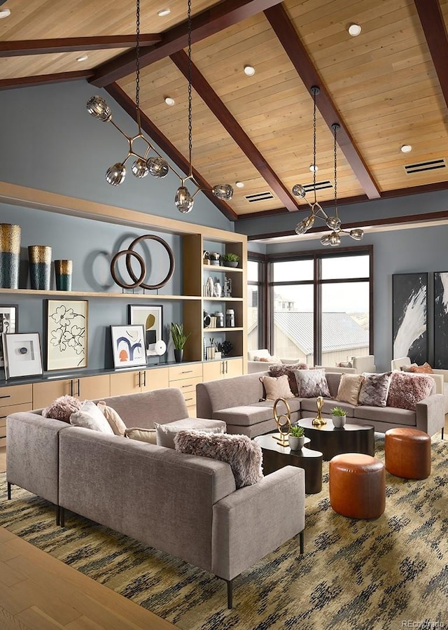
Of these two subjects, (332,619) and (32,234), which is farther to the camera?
(32,234)

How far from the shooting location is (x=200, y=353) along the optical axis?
24.4 feet

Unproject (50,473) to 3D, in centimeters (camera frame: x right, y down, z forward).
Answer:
(-117, 107, 337)

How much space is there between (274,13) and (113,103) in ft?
8.93

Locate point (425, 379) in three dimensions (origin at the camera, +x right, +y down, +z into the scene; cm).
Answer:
(222, 71, 552)

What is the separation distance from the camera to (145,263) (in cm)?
697

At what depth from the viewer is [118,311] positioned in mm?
6676

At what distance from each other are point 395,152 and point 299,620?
18.6 ft

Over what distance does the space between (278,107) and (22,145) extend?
3030mm

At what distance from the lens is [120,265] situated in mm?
6676

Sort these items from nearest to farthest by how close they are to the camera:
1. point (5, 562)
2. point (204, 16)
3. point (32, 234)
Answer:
point (5, 562)
point (204, 16)
point (32, 234)

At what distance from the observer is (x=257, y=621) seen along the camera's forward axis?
7.48 ft

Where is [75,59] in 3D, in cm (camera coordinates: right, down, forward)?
(-158, -272, 533)

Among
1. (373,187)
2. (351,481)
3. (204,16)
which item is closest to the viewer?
(351,481)

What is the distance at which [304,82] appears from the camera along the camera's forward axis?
5496 millimetres

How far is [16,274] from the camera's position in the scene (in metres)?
5.20

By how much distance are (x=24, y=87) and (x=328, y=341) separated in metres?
6.76

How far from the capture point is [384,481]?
3498 millimetres

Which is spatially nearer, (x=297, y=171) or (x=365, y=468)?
(x=365, y=468)

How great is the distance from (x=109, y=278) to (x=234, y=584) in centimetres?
463

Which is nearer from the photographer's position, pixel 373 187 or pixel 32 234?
pixel 32 234

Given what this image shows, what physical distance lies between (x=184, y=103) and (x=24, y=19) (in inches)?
111

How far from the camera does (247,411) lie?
536 centimetres
